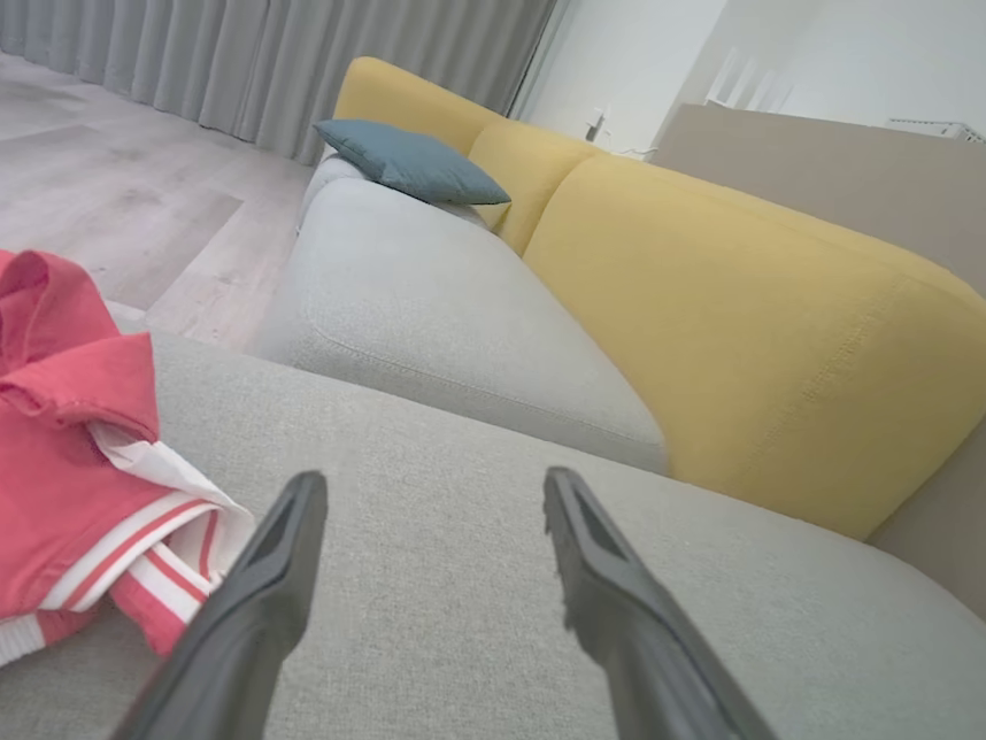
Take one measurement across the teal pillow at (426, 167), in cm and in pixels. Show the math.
Actual size ~ 64.3 cm
Edges: (316, 124), (507, 200)
Size in pixels = sqrt((507 - 316)**2 + (200 - 124)**2) = 206 px
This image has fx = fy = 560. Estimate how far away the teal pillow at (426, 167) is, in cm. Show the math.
Depth = focal length * actual size / size in pixels = 560 * 64.3 / 206 = 174.8 cm
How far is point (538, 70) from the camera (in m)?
3.064
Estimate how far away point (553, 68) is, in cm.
282.2
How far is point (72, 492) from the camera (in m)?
0.195
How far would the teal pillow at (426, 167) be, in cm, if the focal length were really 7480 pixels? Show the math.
Depth = focal length * actual size / size in pixels = 7480 * 64.3 / 206 = 2334.8 cm
